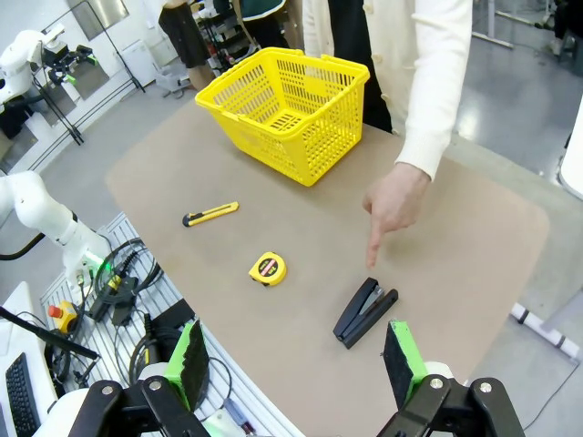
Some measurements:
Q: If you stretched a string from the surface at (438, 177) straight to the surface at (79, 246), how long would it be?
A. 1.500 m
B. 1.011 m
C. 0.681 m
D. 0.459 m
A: B
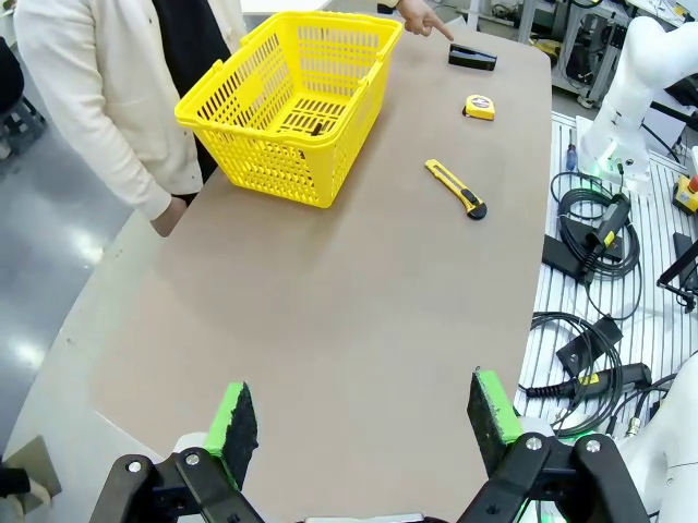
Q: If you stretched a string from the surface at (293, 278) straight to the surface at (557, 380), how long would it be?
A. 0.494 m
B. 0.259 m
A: A
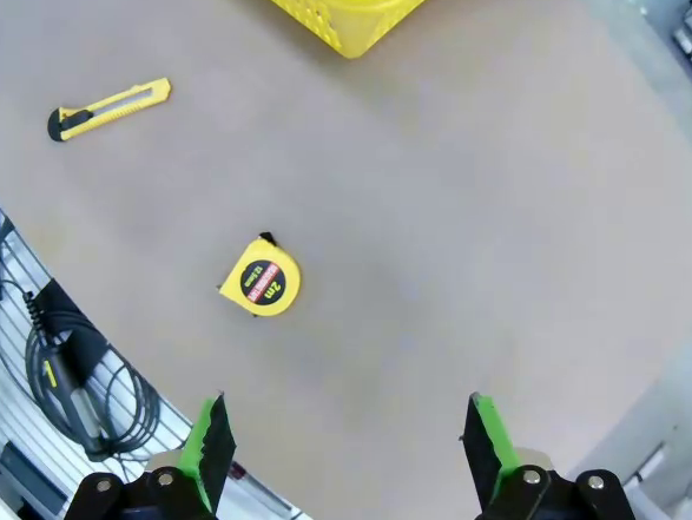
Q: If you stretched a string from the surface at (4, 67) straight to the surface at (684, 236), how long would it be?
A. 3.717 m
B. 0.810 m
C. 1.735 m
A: B
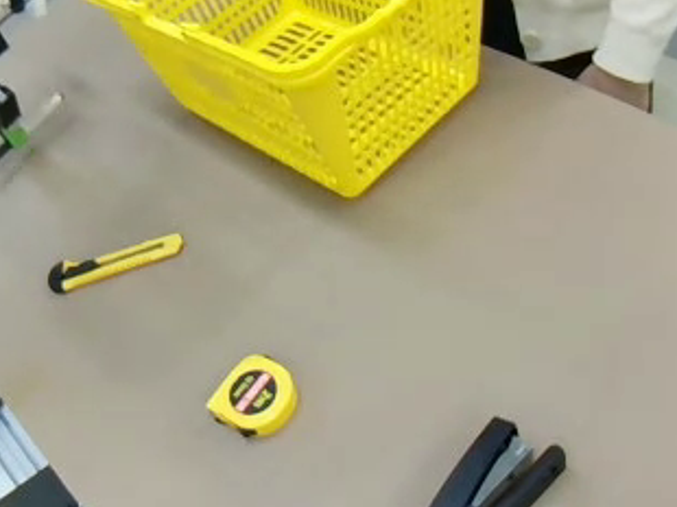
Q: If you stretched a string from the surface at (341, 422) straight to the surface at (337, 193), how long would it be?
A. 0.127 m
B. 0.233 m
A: B
